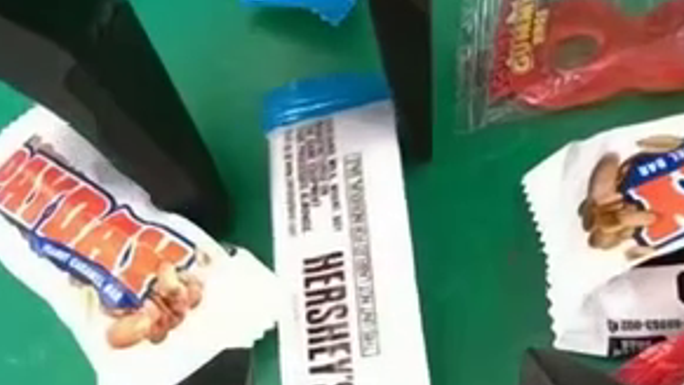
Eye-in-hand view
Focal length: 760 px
Operator: Please tell me the depth of the surface at [403, 76] as seen from the camera. Use mm. No need to be exact.
Robot: 149 millimeters
Operator: how far the surface at [309, 29] from the red gummy packet near [638, 24]
Use mm. No need to be exact.
Robot: 79 millimeters
Operator: Which of the surface at [135, 247] and the surface at [309, 29] is at the greater distance from the camera?
Robot: the surface at [309, 29]
Operator: Distance of the surface at [539, 17] from the lens, in mm? No need to be exact.
Robot: 167 millimeters
Operator: Looking at this photo, what's the depth of the red gummy packet near [638, 24], in mm? No need to be exact.
Robot: 160 millimeters
Operator: How much distance separates the camera from the surface at [473, 376], in mm? No need to be exact.
Robot: 143 millimeters
Operator: Say the depth of the surface at [151, 238]. Use mm. No need to be exact.
Robot: 161 millimeters
